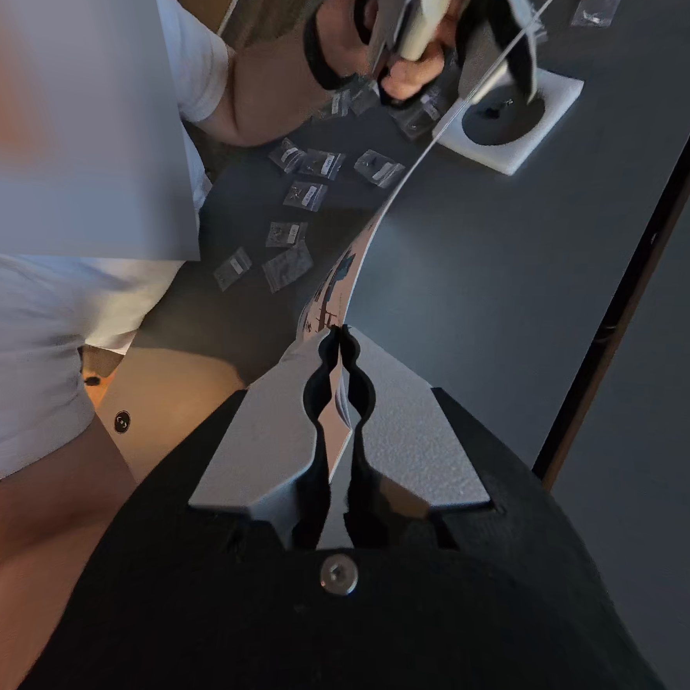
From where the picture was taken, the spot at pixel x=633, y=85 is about 35.3 centimetres away.
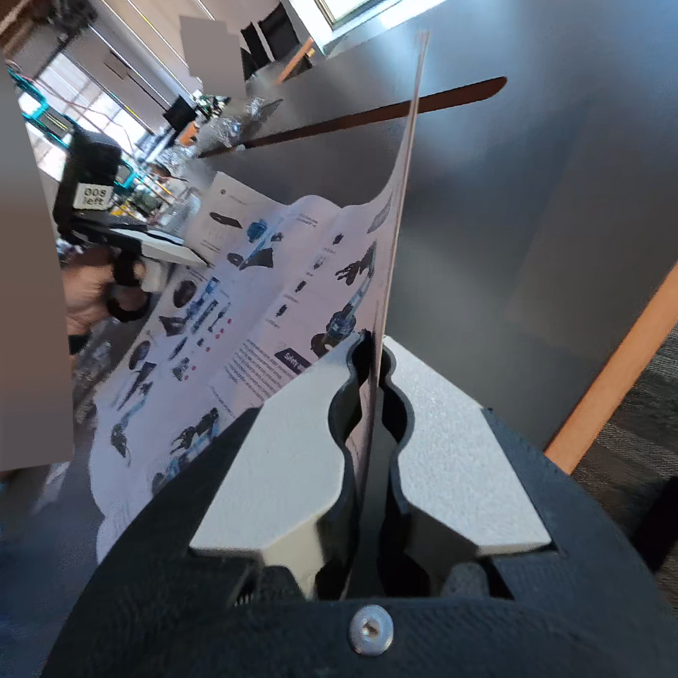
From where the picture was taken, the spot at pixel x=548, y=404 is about 11.8 centimetres away.
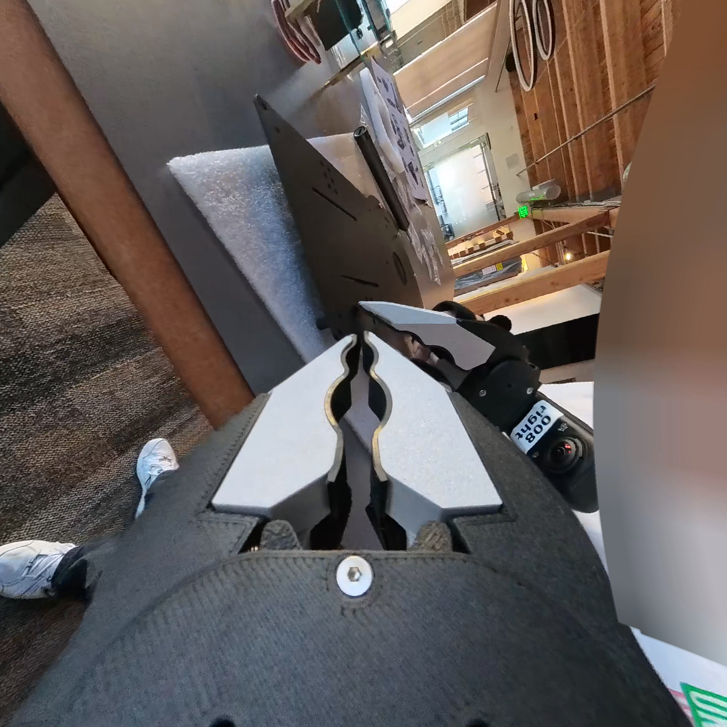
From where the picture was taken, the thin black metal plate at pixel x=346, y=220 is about 22.3 centimetres away.
